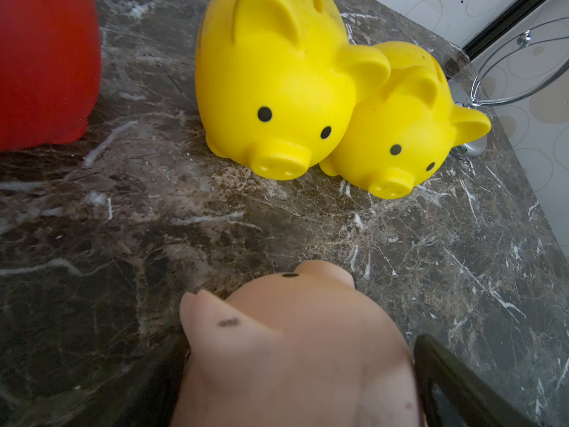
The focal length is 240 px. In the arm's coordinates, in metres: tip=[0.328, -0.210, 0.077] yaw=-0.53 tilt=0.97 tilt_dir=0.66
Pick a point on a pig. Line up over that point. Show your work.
Pig: pixel (284, 77)
Where the gripper would land: (297, 348)
Gap right in the picture ~ -0.018 m
Gap up in the picture ~ 0.109 m
Picture right, in the arm's axes = (cos(yaw), sin(yaw)) = (cos(-0.53), sin(-0.53)) = (0.863, -0.506)
Picture up, in the arm's axes = (-sin(yaw), cos(yaw)) = (0.506, 0.863)
Move = gap right * picture right + gap up * picture up = -0.018 * (0.863, -0.506) + 0.109 * (0.506, 0.863) = (0.040, 0.103) m
Goal = tip + move = (0.328, -0.210) + (0.040, 0.103) = (0.368, -0.107) m
Length of the move = sqrt(0.040**2 + 0.103**2) = 0.110 m
Lined up before moving (within 0.02 m)? 0.110 >= 0.02, so no
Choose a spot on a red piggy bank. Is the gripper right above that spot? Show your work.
Red piggy bank: pixel (28, 43)
Where the gripper would land: (297, 348)
Gap right in the picture ~ -0.105 m
Gap up in the picture ~ 0.088 m
Picture right, in the arm's axes = (cos(yaw), sin(yaw)) = (cos(-0.53), sin(-0.53)) = (0.863, -0.506)
Picture up, in the arm's axes = (-sin(yaw), cos(yaw)) = (0.506, 0.863)
Move = gap right * picture right + gap up * picture up = -0.105 * (0.863, -0.506) + 0.088 * (0.506, 0.863) = (-0.046, 0.129) m
Goal = tip + move = (0.328, -0.210) + (-0.046, 0.129) = (0.282, -0.081) m
Length of the move = sqrt((-0.046)**2 + 0.129**2) = 0.137 m
Lined up (within 0.02 m)? 0.137 >= 0.02, so no
